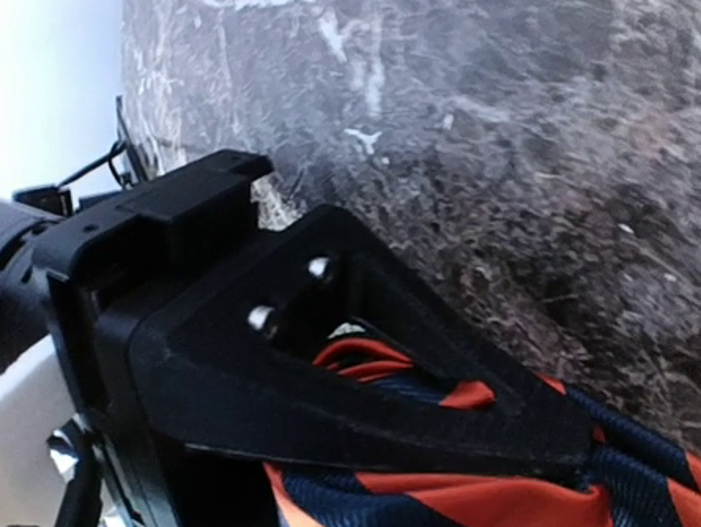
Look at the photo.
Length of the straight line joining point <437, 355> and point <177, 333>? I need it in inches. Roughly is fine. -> Approx. 2 inches.
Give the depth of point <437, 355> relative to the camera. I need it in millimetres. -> Approx. 106 millimetres.
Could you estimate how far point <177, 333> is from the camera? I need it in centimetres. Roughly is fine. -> Approx. 9 centimetres.
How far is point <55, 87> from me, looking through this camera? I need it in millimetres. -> Approx. 569 millimetres.
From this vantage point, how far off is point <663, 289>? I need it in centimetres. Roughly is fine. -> Approx. 8 centimetres.
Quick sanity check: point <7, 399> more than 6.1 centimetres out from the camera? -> Yes.
